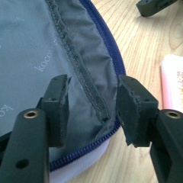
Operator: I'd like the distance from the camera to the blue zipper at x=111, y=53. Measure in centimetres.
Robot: around 14.1 cm
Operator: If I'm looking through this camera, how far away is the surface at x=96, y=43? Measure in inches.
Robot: around 5.9 in
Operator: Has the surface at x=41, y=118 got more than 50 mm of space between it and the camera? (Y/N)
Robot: Y
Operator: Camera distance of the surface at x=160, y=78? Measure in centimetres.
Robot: around 17.4 cm
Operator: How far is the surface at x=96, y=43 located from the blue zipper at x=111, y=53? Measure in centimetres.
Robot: around 2.0 cm
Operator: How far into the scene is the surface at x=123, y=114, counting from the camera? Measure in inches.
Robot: around 3.7 in
